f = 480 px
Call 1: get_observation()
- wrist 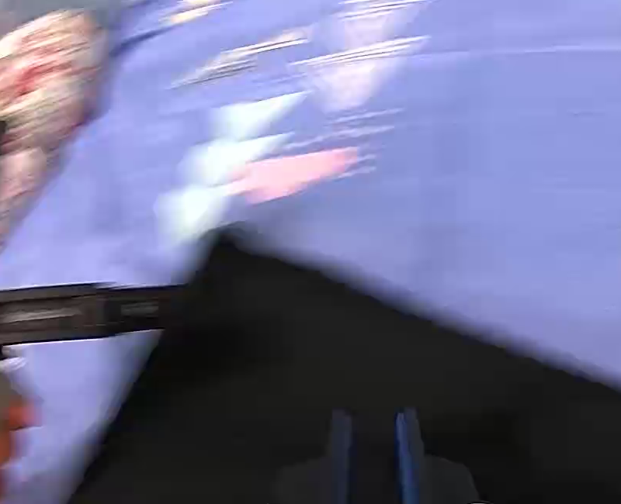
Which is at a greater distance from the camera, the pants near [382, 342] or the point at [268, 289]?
The point at [268, 289]
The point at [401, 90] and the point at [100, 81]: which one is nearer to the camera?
The point at [401, 90]
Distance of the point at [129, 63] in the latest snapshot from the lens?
65.0 cm
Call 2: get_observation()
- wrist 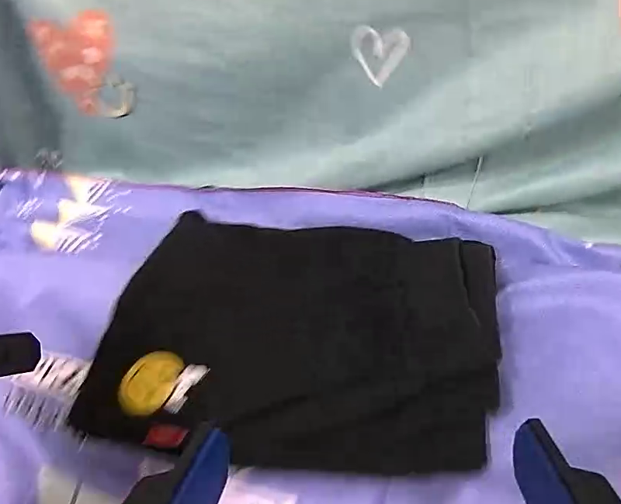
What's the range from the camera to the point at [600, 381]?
23.4 cm
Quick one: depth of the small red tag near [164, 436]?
24.5 cm
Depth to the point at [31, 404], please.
30.0 cm
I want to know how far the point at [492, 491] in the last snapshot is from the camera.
20.7 cm
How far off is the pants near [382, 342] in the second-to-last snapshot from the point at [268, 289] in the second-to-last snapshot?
7.4 cm
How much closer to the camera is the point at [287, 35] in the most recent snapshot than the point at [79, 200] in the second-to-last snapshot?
14.1 cm
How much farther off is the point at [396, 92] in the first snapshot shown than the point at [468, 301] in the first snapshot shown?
12.2 cm
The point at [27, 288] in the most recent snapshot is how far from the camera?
40.3 cm
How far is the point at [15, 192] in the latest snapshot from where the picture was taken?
50.7 cm
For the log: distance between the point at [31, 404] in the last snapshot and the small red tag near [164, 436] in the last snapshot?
13.9 cm
